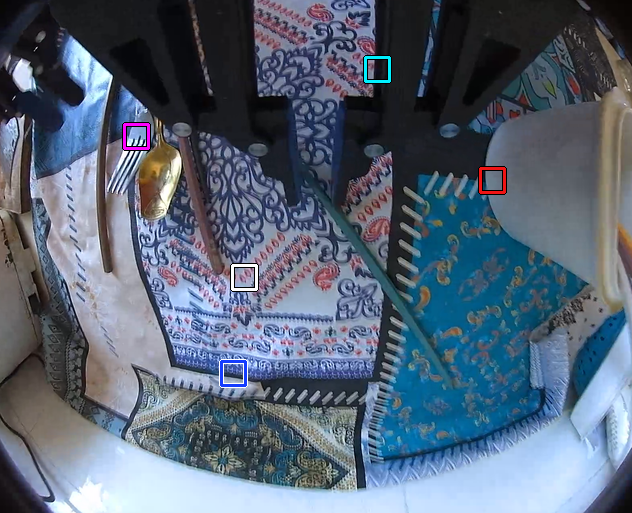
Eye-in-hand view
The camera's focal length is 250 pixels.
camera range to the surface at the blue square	17.2 cm
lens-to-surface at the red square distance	10.8 cm
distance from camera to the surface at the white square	14.5 cm
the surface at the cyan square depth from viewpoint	5.1 cm
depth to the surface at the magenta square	11.9 cm
